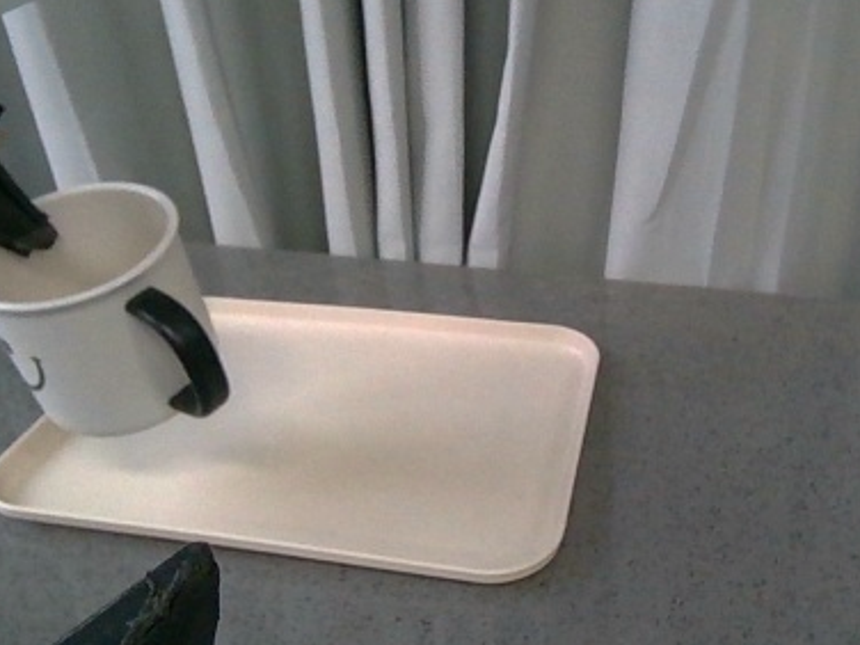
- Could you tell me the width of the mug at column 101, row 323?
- about 9 centimeters
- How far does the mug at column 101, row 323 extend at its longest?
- about 12 centimeters
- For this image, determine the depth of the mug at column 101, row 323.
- about 40 centimeters
